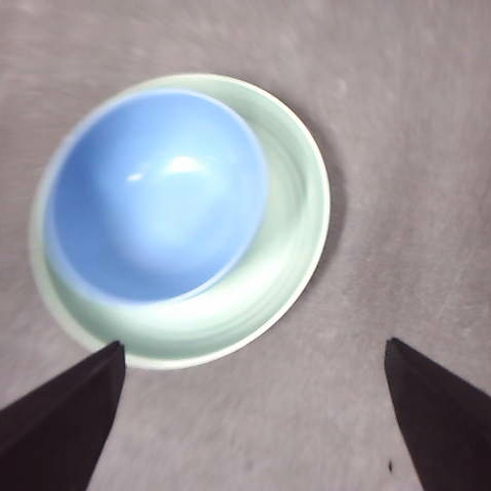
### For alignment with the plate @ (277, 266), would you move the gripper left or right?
right

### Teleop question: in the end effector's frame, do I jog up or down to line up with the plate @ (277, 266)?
down

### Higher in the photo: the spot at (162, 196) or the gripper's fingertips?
the spot at (162, 196)

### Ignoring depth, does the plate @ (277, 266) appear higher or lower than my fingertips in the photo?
higher

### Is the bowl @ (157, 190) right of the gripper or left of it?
left

